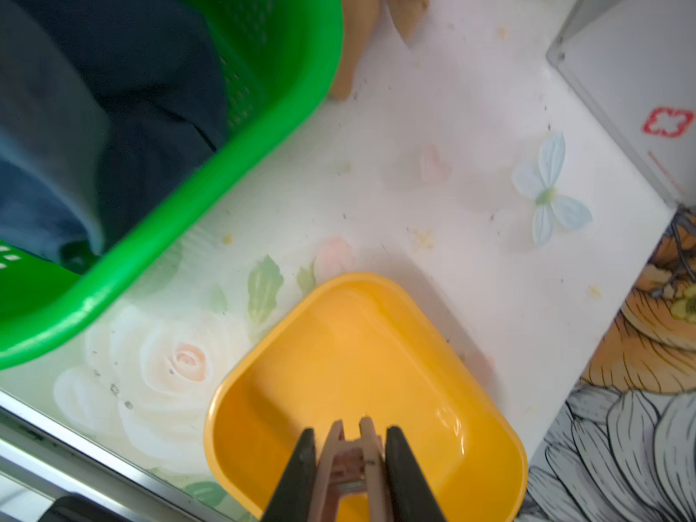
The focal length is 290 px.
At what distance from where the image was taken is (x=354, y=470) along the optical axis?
8.5cm

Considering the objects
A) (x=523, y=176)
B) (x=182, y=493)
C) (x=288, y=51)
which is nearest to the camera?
(x=288, y=51)

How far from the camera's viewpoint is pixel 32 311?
0.140 m

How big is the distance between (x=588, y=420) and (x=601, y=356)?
0.086 meters

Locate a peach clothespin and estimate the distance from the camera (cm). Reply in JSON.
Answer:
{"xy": [349, 456], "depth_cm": 8.8}

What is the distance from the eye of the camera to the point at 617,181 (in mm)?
347

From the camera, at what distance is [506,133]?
30.9 cm

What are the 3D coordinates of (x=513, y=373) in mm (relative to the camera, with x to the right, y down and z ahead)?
(181, 115, 314)

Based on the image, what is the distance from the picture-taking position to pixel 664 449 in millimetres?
286

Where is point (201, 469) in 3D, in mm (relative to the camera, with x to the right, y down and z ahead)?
(-122, 163, 239)

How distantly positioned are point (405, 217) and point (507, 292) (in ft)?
0.457

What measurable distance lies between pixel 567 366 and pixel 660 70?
0.934ft

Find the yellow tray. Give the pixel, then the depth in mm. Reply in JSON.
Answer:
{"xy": [324, 344], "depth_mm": 258}

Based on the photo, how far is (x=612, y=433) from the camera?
326 mm

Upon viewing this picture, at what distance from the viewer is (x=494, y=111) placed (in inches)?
12.02

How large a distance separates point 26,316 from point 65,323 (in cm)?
2.2

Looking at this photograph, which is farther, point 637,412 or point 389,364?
point 637,412

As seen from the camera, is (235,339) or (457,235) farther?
(457,235)

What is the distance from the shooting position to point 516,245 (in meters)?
0.314
